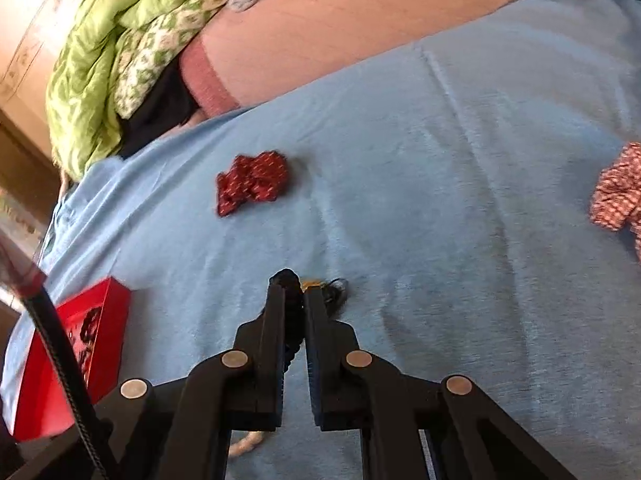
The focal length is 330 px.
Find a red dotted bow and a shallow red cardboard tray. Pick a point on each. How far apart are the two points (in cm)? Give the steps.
Red dotted bow: at (261, 178), depth ≈ 33.0 cm
Shallow red cardboard tray: at (46, 414), depth ≈ 29.5 cm
Offset across the image ≈ 45.8 cm
Depth offset = 33.0 − 29.5 = 3.5 cm
Straight-line distance = √(offset across the image² + depth offset²) = √(45.8² + 3.5²) = 45.9 cm
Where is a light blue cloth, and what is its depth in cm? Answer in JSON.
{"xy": [448, 162], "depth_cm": 24.8}
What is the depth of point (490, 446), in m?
0.047
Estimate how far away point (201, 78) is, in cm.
57.2
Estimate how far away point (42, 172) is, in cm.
103.2
